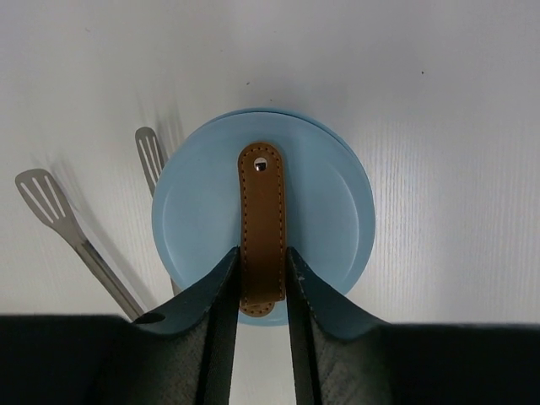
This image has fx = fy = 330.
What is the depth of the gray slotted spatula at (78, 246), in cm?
34.0
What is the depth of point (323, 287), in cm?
9.7
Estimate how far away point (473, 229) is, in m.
0.30
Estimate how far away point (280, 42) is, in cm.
27.9
